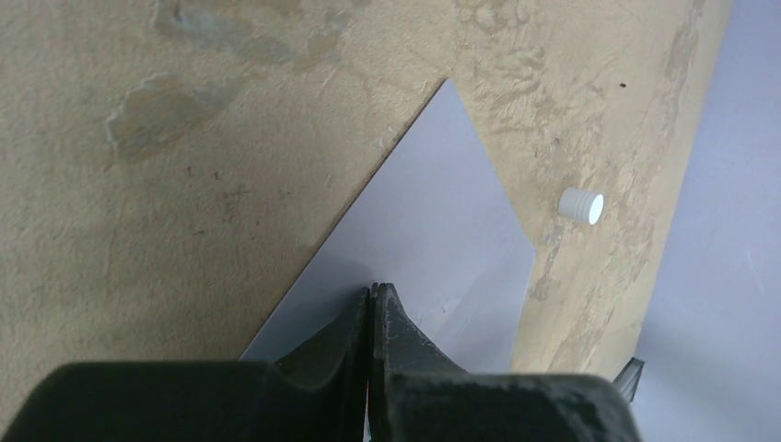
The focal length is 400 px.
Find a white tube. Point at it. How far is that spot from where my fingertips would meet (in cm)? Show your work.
Where the fingertips would meet: at (375, 289), depth ≈ 14.8 cm
White tube: at (581, 203), depth ≈ 24.4 cm
Ahead = object depth - fingertip depth = 24.4 - 14.8 = 9.6 cm
Right of the fingertips ≈ 12.3 cm
Down from the fingertips ≈ -3.7 cm
Distance = sqrt(ahead^2 + right^2 + down^2) = sqrt(9.6^2 + 12.3^2 + (-3.7)^2) = 16.0 cm
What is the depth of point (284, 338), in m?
0.132
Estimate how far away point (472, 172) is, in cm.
17.9
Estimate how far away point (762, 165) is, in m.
0.459
